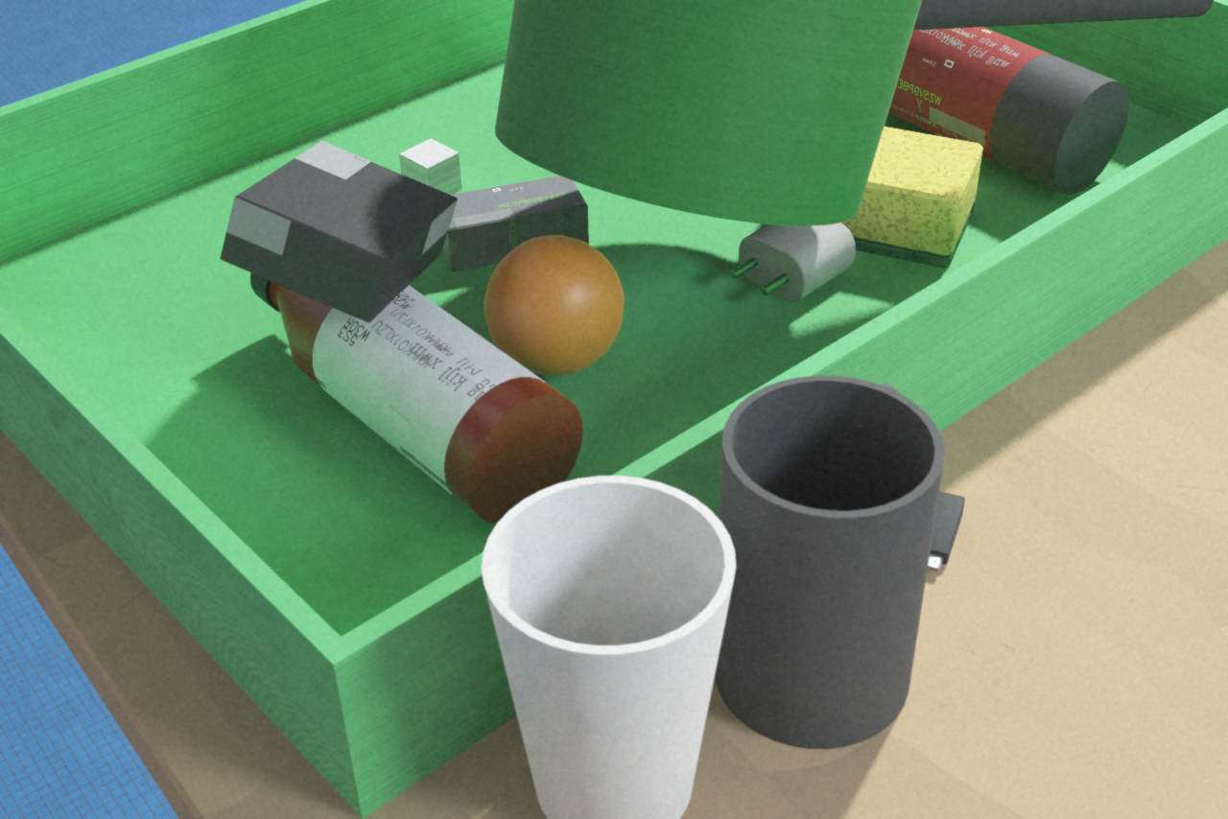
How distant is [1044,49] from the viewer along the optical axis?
91.5 centimetres

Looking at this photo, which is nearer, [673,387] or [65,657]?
[673,387]

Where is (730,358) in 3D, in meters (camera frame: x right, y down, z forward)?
(0.052, -0.023, 0.709)

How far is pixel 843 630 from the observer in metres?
0.506

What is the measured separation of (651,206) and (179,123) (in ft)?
0.802

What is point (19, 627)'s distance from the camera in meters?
1.861

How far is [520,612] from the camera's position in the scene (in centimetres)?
49.7

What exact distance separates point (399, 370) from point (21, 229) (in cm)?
26.9

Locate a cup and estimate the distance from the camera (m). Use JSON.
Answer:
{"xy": [610, 593], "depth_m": 0.517}

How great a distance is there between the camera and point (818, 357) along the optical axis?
1.936 ft

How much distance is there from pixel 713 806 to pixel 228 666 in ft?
0.589

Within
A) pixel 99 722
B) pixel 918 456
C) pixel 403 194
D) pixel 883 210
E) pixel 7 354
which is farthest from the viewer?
pixel 99 722

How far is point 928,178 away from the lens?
0.752 metres

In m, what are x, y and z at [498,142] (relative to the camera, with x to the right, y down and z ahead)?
(-0.063, -0.145, 0.863)

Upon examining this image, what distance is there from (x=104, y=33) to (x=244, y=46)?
2.468 meters

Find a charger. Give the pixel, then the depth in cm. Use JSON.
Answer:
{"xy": [794, 258], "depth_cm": 72.6}

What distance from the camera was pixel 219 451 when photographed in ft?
2.182

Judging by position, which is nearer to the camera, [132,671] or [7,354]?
[132,671]

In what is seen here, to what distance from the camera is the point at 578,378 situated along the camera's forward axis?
0.700 m
